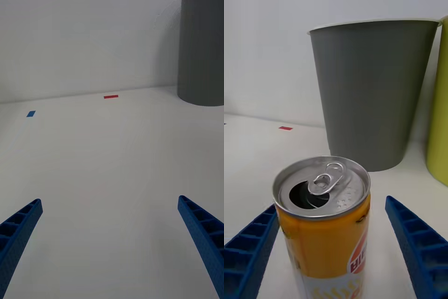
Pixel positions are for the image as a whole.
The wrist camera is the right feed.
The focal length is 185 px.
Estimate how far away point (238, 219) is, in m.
0.25
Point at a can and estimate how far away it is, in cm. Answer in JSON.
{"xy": [324, 221], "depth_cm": 7.6}
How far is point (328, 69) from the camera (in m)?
0.27
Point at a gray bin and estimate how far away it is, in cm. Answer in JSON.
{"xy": [371, 91], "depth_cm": 25.8}
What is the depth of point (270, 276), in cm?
18.0
